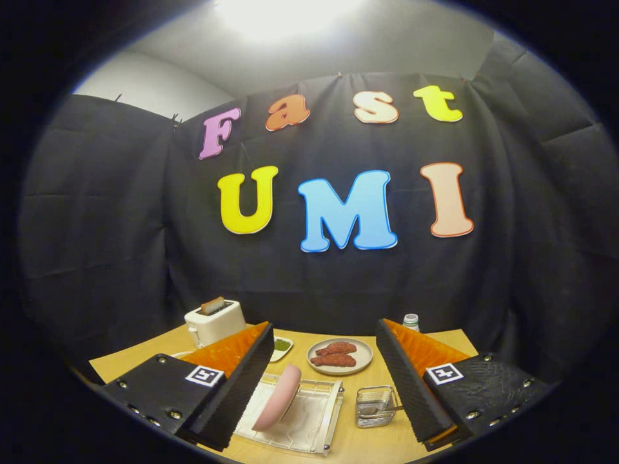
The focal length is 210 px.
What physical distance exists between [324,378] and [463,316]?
56.3 centimetres

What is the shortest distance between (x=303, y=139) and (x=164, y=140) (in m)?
0.942

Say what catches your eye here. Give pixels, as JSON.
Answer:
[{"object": "clear rack", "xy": [312, 423]}, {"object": "desk", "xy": [360, 444]}]

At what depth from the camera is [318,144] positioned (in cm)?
79.3

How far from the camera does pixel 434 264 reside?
622 mm

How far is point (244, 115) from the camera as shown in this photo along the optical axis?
3.029 ft

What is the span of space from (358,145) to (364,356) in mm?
845

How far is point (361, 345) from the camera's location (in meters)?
0.566

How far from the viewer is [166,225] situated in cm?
99.7

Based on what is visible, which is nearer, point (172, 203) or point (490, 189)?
point (490, 189)

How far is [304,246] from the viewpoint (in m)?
0.787

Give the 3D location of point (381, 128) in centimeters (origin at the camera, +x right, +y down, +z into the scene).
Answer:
(27.5, -47.9, 71.4)

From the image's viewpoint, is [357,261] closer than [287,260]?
Yes

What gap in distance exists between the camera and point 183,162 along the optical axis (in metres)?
1.011

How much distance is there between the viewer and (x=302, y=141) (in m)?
0.815

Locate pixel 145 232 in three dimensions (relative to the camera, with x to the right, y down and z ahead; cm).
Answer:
(-89.0, -1.1, 88.7)

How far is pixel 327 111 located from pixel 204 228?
840 millimetres
